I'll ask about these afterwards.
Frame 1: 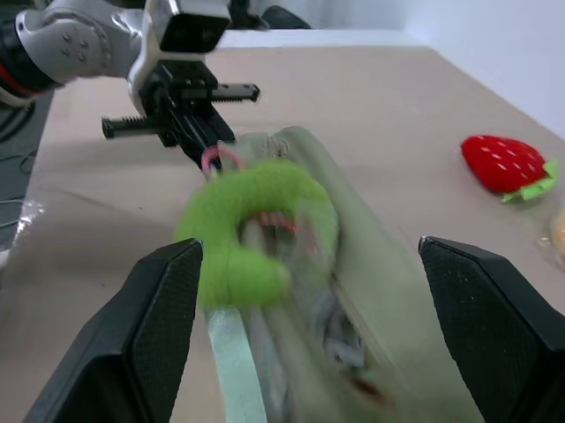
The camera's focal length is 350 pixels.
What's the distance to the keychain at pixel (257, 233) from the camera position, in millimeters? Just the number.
180
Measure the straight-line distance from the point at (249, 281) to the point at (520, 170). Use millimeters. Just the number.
422
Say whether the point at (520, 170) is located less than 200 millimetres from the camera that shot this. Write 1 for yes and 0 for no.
0
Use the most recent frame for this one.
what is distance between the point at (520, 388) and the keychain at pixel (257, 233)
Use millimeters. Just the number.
131
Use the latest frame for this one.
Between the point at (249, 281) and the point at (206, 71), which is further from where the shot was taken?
point at (206, 71)
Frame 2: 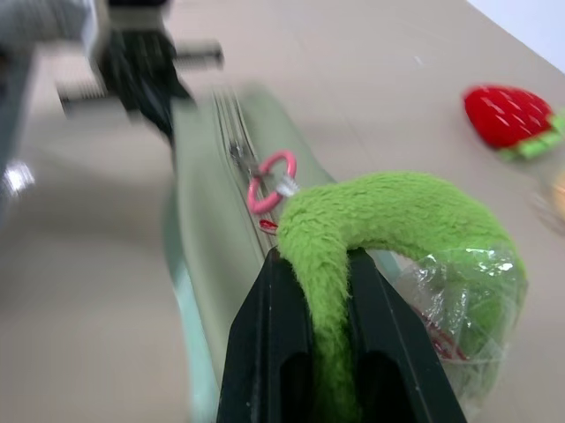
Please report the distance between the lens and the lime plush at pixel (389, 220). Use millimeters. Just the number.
88
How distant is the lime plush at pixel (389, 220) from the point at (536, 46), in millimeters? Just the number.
692
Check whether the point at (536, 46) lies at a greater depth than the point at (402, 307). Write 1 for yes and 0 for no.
1
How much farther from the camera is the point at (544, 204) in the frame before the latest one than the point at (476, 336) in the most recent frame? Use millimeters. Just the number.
349
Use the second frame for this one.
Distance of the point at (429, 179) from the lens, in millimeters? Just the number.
98
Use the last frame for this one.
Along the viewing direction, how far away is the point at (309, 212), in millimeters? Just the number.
82
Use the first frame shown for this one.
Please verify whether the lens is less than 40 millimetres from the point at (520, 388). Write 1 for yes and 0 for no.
0
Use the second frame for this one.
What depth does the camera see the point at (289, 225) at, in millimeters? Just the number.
82
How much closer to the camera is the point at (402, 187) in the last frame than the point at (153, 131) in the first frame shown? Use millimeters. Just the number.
165
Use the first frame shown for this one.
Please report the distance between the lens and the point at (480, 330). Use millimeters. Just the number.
74
